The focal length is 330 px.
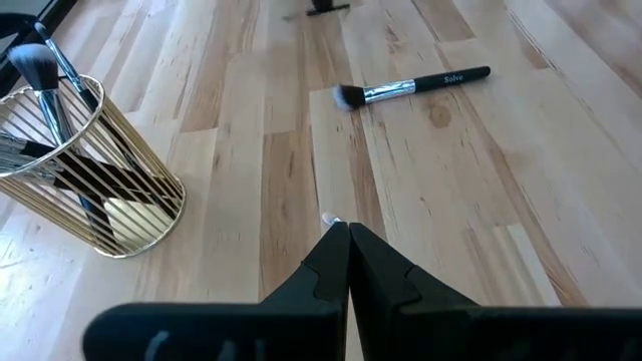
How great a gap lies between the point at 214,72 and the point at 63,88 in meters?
0.174

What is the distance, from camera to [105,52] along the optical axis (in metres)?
0.413

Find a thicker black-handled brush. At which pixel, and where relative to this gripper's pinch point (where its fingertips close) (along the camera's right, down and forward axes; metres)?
(411,89), offset (0.068, -0.103, 0.177)

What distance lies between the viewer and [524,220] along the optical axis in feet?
0.688

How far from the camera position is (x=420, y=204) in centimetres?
22.7

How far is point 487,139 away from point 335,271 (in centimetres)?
22.6

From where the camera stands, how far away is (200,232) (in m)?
0.238

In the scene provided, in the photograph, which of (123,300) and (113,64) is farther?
(113,64)

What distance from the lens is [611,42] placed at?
295 millimetres

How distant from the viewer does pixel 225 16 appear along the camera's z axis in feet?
1.398

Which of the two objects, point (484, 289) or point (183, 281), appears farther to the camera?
point (183, 281)

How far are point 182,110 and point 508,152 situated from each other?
295mm

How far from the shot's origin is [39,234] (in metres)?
0.256

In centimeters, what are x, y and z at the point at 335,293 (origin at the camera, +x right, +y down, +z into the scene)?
(0.2, 2.0, 6.1)

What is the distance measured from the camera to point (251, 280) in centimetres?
21.1

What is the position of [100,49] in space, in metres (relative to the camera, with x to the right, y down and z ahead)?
(-0.291, -0.176, 0.420)

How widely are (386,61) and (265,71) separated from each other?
12.6 centimetres
